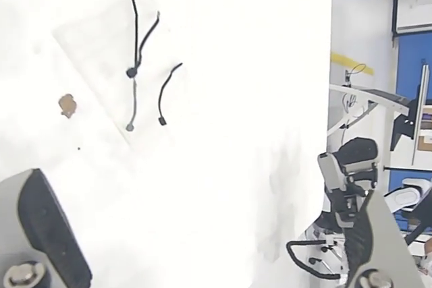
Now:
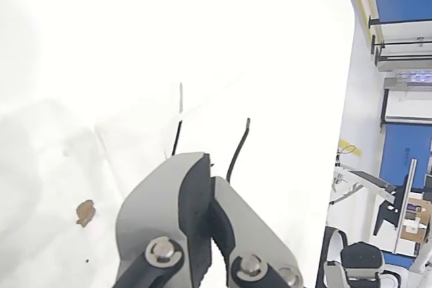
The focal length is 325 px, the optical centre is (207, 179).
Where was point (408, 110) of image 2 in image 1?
[420, 17]
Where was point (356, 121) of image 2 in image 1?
[364, 36]
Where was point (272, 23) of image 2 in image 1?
out of view
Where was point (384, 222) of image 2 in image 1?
[401, 137]
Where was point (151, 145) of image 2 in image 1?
[118, 45]
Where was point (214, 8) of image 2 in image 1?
out of view
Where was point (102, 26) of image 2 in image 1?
out of view
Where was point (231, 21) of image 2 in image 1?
out of view
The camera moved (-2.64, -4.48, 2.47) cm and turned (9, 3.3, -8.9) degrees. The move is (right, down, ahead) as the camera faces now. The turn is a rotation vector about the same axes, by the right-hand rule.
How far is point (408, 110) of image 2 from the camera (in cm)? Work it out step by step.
Match in image 1: (420, 17)
Lens distortion: too large to triangulate
Estimated depth ≈ 444.5 cm
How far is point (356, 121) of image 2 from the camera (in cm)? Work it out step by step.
Match in image 1: (364, 36)
Lens distortion: small
Corrected for the turn = (364, 36) rotated by (-9, -3.3, 8.9) degrees = (350, 118)
Disparity in x = 350 - 356 = -6 px, too small to triangulate
Estimated depth ≈ 382.6 cm
